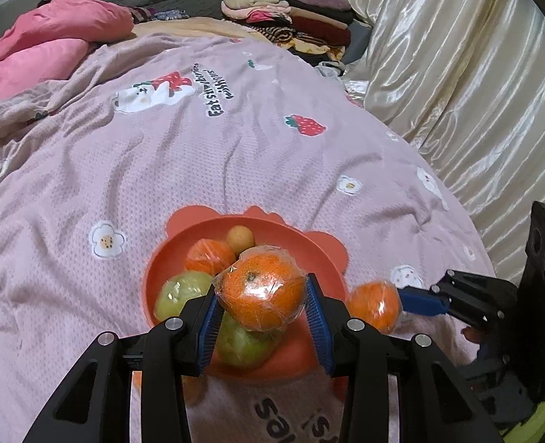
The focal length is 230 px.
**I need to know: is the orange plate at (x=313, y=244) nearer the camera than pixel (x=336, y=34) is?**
Yes

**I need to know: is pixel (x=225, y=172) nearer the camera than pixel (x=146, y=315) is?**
No

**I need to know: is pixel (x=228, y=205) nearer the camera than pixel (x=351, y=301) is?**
No

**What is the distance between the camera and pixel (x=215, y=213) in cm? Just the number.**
19.7

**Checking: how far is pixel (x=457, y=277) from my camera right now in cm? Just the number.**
13.7

